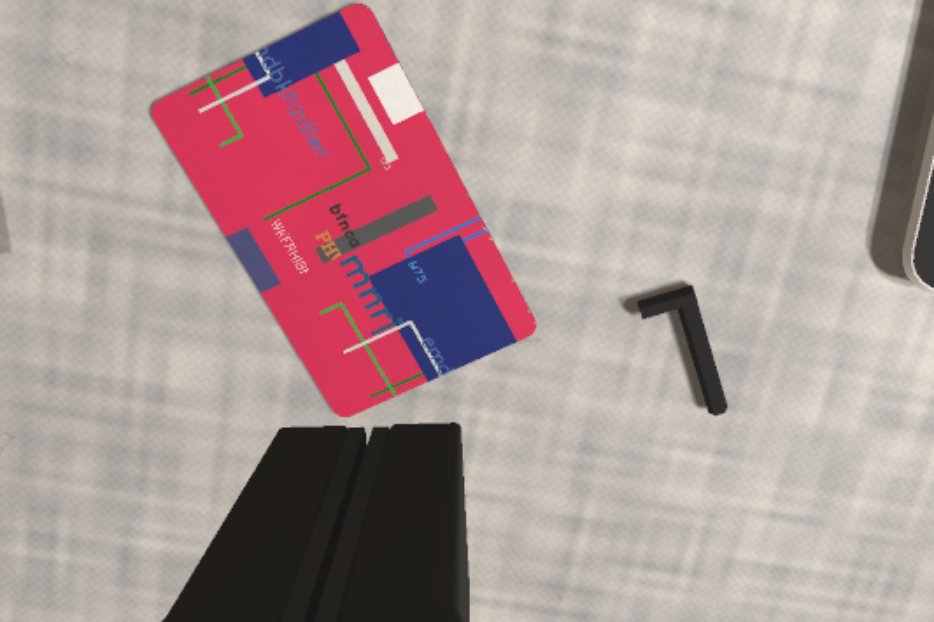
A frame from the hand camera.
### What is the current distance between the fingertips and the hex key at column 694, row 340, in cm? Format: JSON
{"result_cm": 13.4}

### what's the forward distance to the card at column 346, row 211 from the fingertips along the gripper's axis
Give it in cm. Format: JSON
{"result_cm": 12.0}

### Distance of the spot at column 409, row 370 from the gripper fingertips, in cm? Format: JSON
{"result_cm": 12.9}

